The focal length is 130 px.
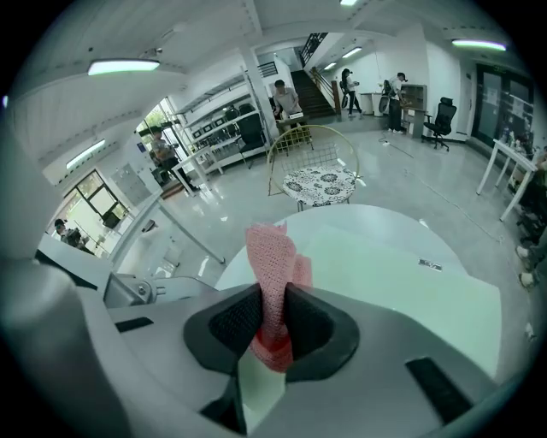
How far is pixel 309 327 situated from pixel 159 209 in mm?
898

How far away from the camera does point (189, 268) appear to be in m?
1.187

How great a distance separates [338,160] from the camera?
179.1 centimetres

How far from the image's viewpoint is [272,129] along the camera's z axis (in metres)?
2.642

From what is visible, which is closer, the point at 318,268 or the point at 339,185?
the point at 318,268

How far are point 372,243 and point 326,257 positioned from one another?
6.5cm

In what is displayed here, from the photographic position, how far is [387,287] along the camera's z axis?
10.5 centimetres

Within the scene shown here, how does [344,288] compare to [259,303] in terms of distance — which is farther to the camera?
[344,288]

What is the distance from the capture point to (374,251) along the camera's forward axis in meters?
0.137

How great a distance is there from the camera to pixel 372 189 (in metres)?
1.177

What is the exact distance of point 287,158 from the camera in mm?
2290

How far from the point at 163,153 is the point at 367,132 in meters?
4.687

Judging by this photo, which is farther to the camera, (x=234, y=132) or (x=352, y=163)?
(x=234, y=132)

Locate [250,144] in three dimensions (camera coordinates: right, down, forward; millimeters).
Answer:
(-474, -1528, 2339)

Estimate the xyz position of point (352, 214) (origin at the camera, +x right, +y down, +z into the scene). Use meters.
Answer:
(0.170, -0.014, 0.257)

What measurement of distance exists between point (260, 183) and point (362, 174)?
1.455m

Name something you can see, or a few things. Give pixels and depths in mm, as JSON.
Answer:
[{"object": "pink cloth", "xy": [272, 257], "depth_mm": 100}]

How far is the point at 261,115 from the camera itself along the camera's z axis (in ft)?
7.367
